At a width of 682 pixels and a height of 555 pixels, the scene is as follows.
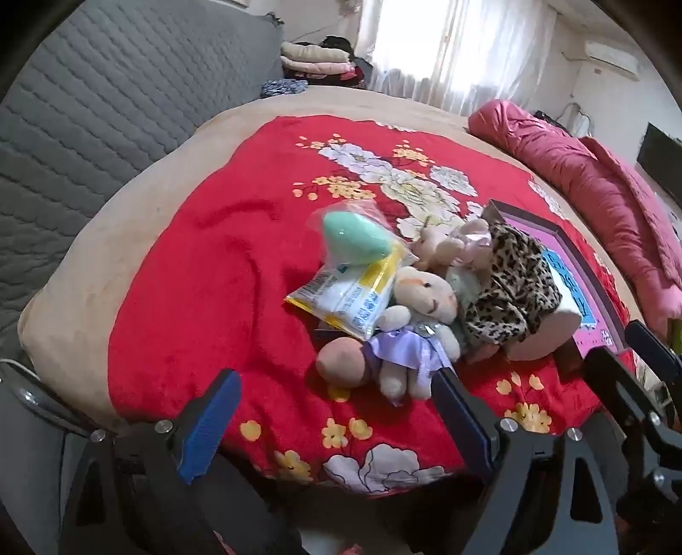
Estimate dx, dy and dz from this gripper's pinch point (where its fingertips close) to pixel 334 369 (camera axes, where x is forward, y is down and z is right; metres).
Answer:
(0.043, 0.014, -0.003)

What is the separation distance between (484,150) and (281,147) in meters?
0.814

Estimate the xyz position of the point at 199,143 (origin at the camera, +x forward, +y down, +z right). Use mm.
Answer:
(490, -376, -339)

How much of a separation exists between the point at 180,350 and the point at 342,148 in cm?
50.1

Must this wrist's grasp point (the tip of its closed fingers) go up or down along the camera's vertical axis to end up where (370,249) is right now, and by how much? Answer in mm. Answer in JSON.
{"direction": "up", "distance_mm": 72}

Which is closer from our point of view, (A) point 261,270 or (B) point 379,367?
(B) point 379,367

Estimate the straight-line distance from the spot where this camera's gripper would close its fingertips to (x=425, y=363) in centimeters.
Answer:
6.5

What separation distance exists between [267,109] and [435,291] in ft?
2.942

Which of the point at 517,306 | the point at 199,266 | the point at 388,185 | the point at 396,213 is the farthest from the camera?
the point at 388,185

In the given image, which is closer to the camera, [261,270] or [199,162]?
[261,270]

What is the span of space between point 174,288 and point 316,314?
5.52 inches

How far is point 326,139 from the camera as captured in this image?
515 mm

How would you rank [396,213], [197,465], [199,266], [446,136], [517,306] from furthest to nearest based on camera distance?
1. [446,136]
2. [396,213]
3. [199,266]
4. [517,306]
5. [197,465]

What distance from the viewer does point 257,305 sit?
0.700 feet

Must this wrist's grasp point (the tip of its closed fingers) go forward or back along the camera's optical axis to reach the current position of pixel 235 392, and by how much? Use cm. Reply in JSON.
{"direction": "back", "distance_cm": 2.7}

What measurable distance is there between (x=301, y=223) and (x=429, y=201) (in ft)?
0.741

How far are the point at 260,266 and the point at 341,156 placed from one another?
1.144ft

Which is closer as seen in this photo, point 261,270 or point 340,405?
point 340,405

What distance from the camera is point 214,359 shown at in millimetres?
183

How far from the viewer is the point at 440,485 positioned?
190 millimetres

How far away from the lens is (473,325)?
17.2cm

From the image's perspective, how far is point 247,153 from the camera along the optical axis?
1.366 ft

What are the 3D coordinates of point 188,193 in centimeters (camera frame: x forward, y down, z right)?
(32.8, -15.9, -22.9)

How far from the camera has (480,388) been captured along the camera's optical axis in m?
0.197

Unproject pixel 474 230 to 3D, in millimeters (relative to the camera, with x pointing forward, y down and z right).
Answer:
(222, -65, 131)

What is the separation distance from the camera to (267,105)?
2.514ft

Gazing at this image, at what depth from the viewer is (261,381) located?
0.184 metres
